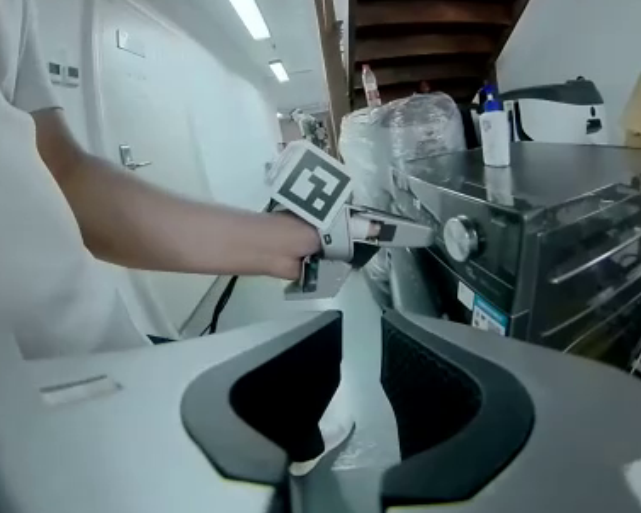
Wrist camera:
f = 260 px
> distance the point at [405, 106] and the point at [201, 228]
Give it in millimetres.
Straight line: 1014 millimetres.
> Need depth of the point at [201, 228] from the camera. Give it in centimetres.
Looks like 25.7 centimetres.
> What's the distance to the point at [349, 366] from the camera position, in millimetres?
Maybe 1179 millimetres.
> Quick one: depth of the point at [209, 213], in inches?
It's 10.3 inches away.
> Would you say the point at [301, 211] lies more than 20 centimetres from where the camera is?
Yes.
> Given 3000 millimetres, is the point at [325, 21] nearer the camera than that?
Yes.
